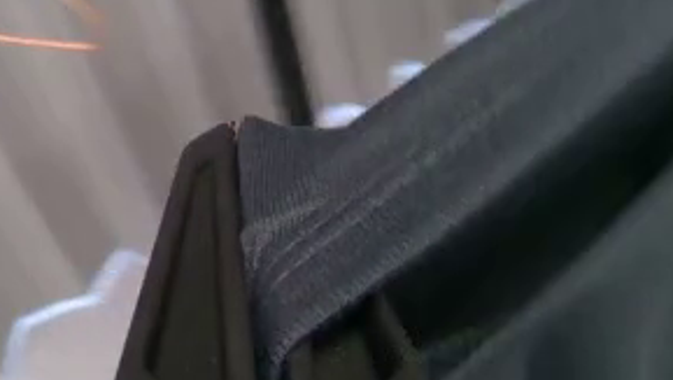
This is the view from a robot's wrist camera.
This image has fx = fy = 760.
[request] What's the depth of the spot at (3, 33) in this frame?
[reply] 1.131 meters, roughly.
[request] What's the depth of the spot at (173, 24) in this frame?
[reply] 1.316 meters, roughly.
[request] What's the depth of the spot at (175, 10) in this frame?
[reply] 1.308 meters, roughly.
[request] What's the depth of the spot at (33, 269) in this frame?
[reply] 1.368 meters, roughly.
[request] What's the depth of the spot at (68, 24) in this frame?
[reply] 1.183 meters, roughly.
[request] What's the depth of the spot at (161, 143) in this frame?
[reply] 1.417 meters, roughly.
